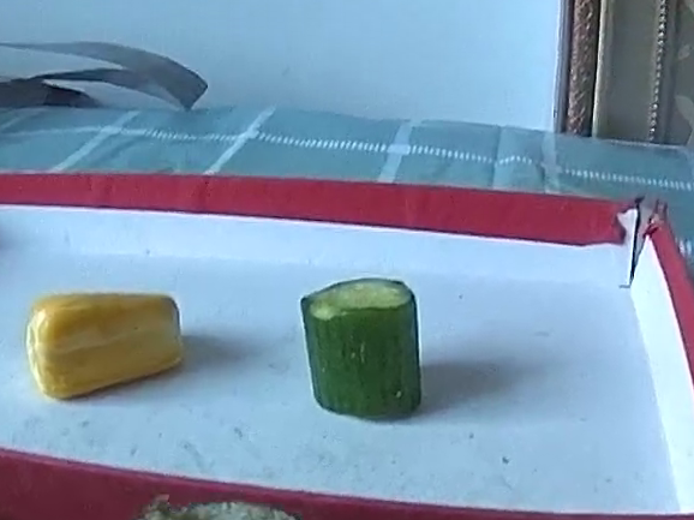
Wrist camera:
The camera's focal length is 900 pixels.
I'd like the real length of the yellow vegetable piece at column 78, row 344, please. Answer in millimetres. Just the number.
48
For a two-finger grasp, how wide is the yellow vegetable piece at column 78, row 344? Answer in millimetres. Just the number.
29
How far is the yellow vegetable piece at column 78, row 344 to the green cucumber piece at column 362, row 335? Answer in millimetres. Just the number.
85
